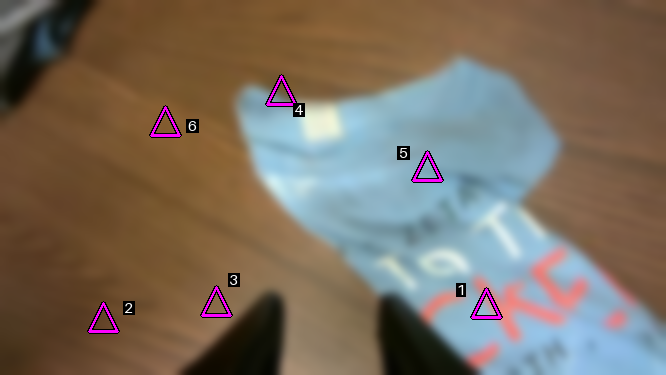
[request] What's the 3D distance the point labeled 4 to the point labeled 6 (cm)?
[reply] 11.0
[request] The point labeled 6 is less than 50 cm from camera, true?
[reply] yes
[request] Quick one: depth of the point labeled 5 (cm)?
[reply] 22.6
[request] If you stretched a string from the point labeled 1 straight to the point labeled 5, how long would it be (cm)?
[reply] 10.1
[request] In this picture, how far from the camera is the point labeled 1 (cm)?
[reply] 22.6
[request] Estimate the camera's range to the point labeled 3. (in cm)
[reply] 28.3
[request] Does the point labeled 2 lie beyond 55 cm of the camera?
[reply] no
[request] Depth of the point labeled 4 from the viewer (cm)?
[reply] 28.8
